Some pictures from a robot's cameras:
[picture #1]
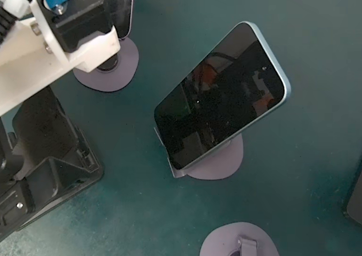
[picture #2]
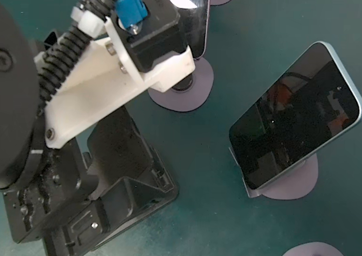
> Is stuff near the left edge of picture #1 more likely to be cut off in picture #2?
No
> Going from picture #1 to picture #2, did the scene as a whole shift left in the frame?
No
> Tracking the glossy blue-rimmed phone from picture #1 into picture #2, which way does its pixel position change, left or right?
Right
